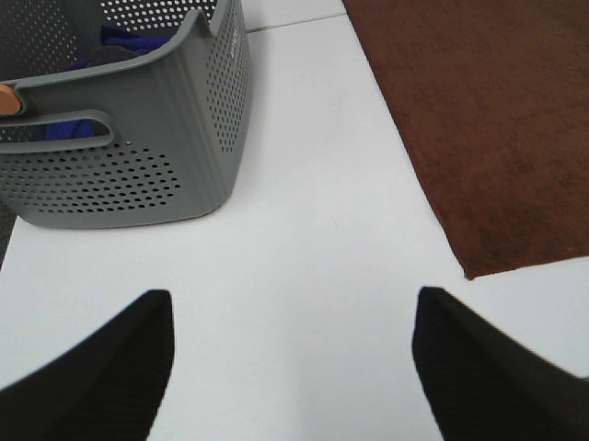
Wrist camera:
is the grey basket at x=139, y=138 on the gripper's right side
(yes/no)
No

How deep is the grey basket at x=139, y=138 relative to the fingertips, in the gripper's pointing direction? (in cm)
26.8

